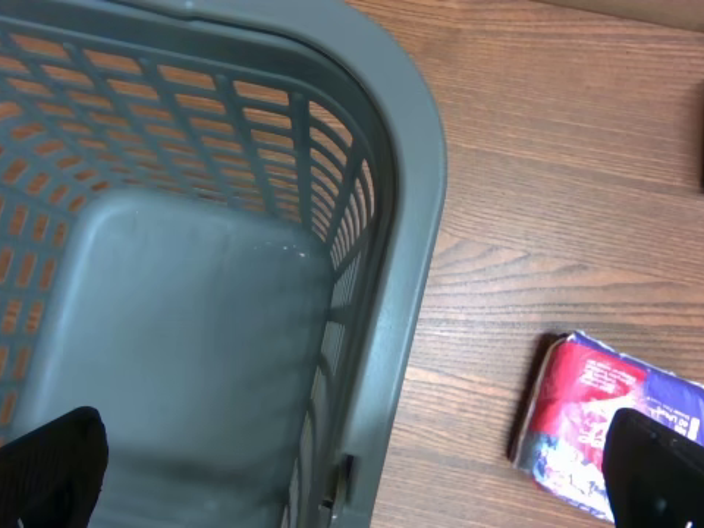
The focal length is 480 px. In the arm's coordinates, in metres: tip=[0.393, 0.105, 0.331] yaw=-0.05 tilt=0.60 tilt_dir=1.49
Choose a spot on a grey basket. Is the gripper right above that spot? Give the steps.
Grey basket: pixel (160, 162)
Spot straight below the gripper: (340, 397)
Offset right in the picture ≈ -0.130 m
Offset up in the picture ≈ 0.143 m
Picture right, in the arm's axes = (cos(yaw), sin(yaw)) = (cos(-0.05), sin(-0.05)) = (0.999, -0.050)
Picture up, in the arm's axes = (-sin(yaw), cos(yaw)) = (0.050, 0.999)
Move = offset right · picture right + offset up · picture up = -0.130 · (0.999, -0.050) + 0.143 · (0.050, 0.999) = (-0.123, 0.149) m
Target = tip + move = (0.393, 0.105) + (-0.123, 0.149) = (0.270, 0.254) m
Length of the move = √((-0.123)² + 0.149²) = 0.193 m
Lined up (within 0.02 m)? 0.193 ≥ 0.02, so no
